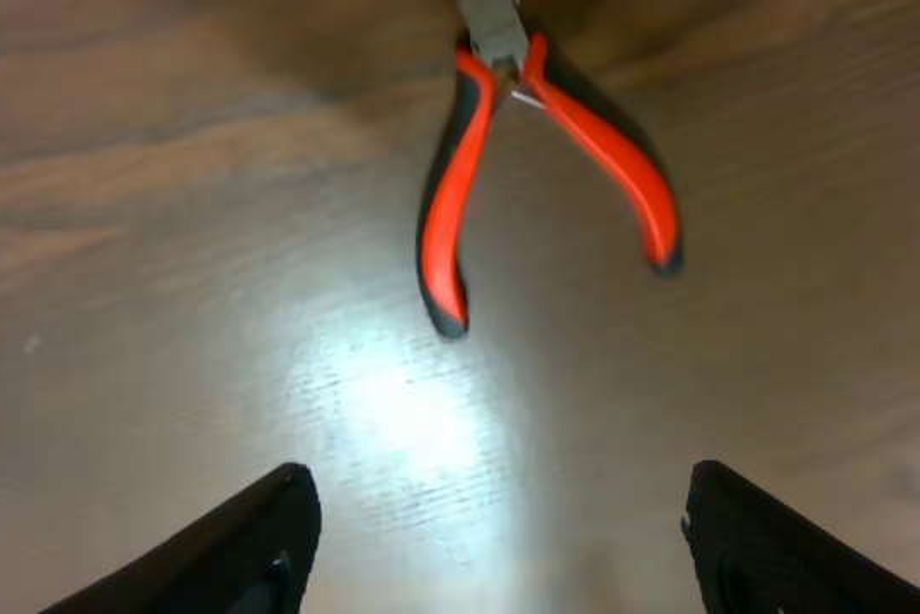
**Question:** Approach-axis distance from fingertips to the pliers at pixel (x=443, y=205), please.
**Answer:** 7.9 cm

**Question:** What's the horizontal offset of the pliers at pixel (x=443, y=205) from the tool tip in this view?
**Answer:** 1.4 cm to the left

